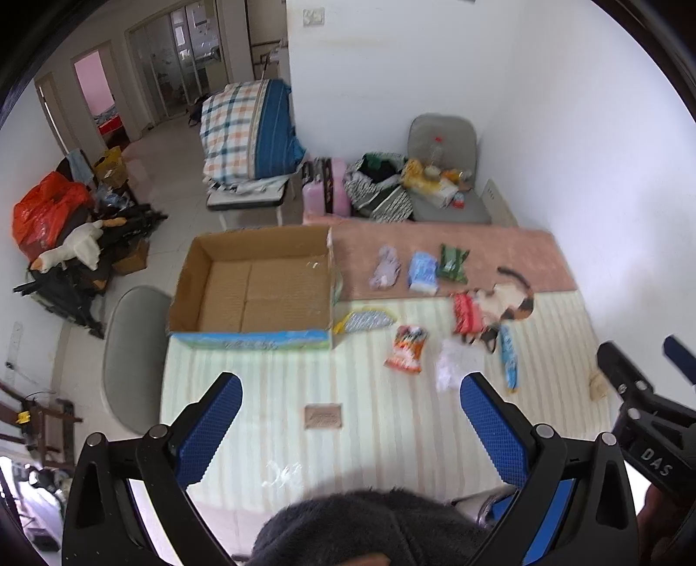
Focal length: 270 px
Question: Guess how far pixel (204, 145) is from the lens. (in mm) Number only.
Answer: 1063

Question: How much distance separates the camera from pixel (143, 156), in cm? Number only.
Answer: 231.8

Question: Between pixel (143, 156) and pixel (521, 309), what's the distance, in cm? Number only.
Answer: 401.3

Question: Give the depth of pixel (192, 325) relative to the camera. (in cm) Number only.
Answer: 52.1

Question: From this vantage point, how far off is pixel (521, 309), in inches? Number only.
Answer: 23.5

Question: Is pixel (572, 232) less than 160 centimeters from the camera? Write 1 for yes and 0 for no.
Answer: 1

